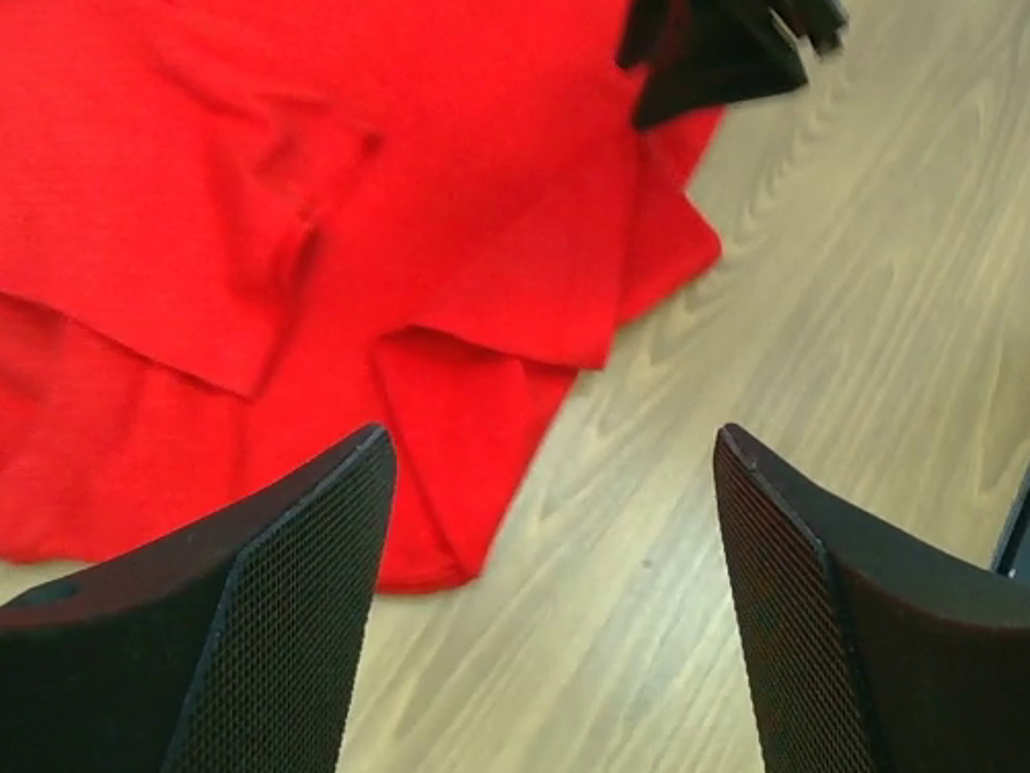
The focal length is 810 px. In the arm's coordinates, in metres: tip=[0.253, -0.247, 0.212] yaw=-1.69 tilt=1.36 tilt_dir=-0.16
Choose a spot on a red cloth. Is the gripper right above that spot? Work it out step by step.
Red cloth: pixel (286, 171)
Spot straight below the gripper: (458, 607)
Error right in the picture: about -0.092 m
Error up in the picture: about 0.182 m
Picture right, in the arm's axes = (cos(yaw), sin(yaw)) = (cos(-1.69), sin(-1.69)) = (-0.119, -0.993)
Picture up, in the arm's axes = (-sin(yaw), cos(yaw)) = (0.993, -0.119)
Move = error right * picture right + error up * picture up = -0.092 * (-0.119, -0.993) + 0.182 * (0.993, -0.119) = (0.192, 0.070) m
Target = tip + move = (0.253, -0.247) + (0.192, 0.070) = (0.445, -0.177) m
Distance to move = sqrt(0.192^2 + 0.070^2) = 0.204 m
Lined up (within 0.02 m)? 0.204 >= 0.02, so no
